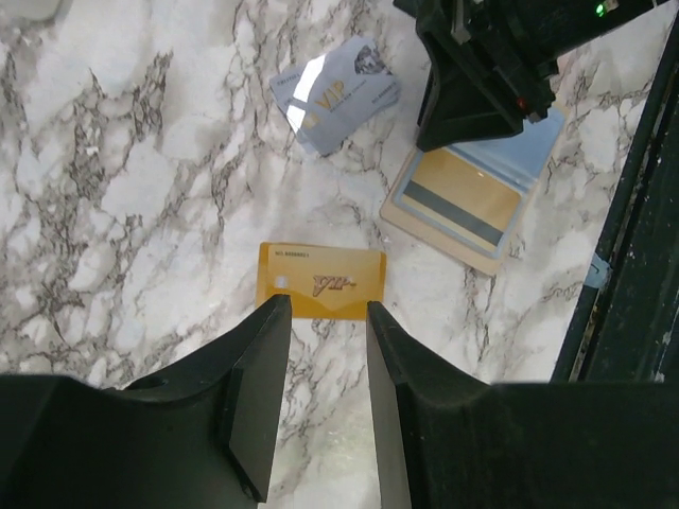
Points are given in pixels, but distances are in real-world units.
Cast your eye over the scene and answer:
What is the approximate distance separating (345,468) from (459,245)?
0.644 ft

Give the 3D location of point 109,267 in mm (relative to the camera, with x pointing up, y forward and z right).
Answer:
(-6, 296, -167)

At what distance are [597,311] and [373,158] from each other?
0.237m

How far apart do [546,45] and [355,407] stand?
267 mm

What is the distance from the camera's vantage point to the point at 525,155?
13.39 inches

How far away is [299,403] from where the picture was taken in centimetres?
31.5

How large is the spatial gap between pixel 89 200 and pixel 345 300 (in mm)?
198

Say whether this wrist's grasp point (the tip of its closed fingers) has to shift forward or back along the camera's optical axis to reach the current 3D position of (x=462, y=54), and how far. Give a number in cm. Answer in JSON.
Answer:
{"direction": "forward", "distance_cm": 6.6}

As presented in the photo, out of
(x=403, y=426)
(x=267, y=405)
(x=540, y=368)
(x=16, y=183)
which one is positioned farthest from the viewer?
(x=540, y=368)

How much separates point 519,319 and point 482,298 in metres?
0.038

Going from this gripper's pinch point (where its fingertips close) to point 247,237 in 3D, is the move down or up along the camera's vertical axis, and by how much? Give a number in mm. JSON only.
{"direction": "up", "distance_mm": 36}

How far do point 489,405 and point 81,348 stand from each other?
32.8 cm

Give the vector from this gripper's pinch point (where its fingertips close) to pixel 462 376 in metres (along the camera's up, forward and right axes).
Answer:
(-0.004, -0.068, 0.030)

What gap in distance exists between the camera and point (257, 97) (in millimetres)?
313

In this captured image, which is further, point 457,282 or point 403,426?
point 457,282

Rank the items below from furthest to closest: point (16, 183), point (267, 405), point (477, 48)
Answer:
1. point (16, 183)
2. point (477, 48)
3. point (267, 405)

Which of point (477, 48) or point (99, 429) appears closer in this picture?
point (99, 429)

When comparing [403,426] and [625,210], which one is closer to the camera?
[403,426]

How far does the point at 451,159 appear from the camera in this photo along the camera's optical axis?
331 mm

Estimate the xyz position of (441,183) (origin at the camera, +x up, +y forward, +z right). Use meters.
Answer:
(0.060, 0.329, 0.079)

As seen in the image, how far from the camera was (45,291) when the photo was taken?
0.289m

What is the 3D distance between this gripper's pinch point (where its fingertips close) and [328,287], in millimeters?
168

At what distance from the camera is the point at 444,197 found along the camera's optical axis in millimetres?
330

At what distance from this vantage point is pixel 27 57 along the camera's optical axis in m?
0.289

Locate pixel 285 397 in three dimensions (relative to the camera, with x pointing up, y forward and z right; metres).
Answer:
(-0.104, 0.313, -0.043)

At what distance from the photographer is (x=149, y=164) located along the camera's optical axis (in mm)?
300

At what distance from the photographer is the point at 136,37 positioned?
30.0 centimetres
